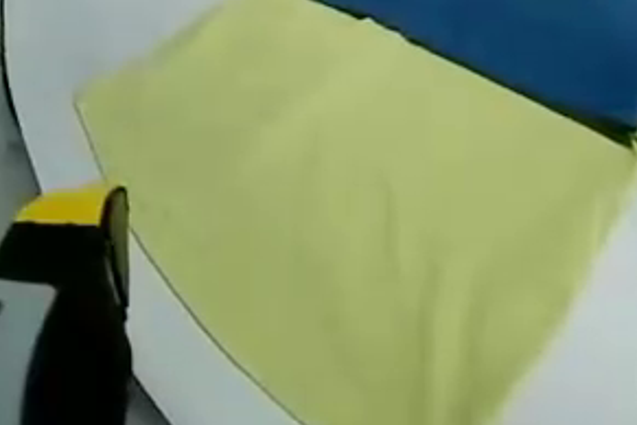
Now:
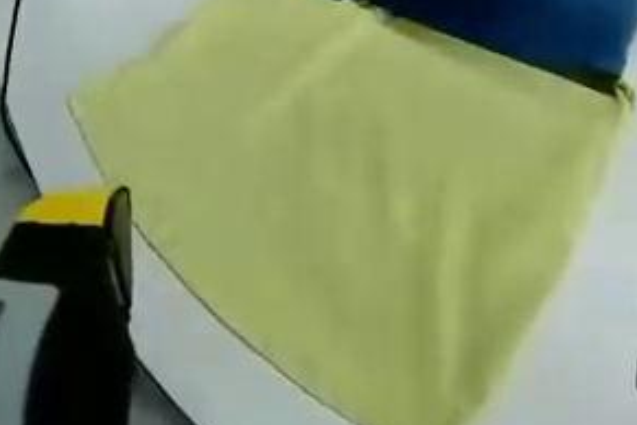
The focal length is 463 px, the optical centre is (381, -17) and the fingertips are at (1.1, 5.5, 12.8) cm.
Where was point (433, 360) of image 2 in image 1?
[424, 403]
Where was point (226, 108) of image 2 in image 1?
[233, 122]
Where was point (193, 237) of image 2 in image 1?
[192, 255]
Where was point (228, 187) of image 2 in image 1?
[231, 205]
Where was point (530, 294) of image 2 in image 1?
[527, 344]
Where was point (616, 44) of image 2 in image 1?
[636, 93]
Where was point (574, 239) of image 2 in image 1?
[576, 290]
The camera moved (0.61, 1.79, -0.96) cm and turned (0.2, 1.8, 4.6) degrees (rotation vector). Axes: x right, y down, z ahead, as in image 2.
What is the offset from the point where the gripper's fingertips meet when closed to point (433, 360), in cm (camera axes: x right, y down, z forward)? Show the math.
In image 1: (424, 403)
Lens distortion: too large to triangulate
Estimated depth ≈ 15.5 cm
Right of the camera ≈ 2.3 cm
Down from the camera ≈ 16.8 cm
Offset = (right, down, depth) - fingertips = (2.3, 16.8, 15.5) - (1.1, 5.5, 12.8) = (1.2, 11.3, 2.7) cm
Between the fingers? no
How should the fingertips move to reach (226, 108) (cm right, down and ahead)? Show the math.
In image 1: (233, 122)
Lens distortion: too large to triangulate
Estimated depth ≈ 29.8 cm
Right of the camera ≈ -10.7 cm
Down from the camera ≈ 8.6 cm
Offset = (right, down, depth) - fingertips = (-10.7, 8.6, 29.8) - (1.1, 5.5, 12.8) = (-11.8, 3.1, 17.0) cm
Between the fingers? no
